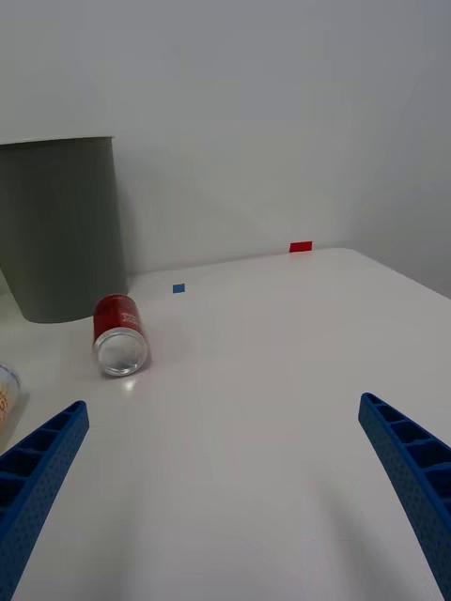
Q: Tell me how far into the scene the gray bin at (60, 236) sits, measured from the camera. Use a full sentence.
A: From the viewpoint of this photo, the gray bin at (60, 236) is 463 mm away.
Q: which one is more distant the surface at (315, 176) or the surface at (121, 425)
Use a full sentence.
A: For the surface at (315, 176) versus the surface at (121, 425), the deeper object is the surface at (315, 176).
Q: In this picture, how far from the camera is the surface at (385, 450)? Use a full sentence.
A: Looking through the camera, the surface at (385, 450) is about 124 mm away.
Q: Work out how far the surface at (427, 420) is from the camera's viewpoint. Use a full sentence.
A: From where the picture was taken, the surface at (427, 420) is about 275 mm away.
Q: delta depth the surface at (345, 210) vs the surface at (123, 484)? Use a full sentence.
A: How much farther the surface at (345, 210) is than the surface at (123, 484) from the camera: 449 mm.
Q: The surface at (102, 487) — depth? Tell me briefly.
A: The surface at (102, 487) is at a depth of 244 mm.
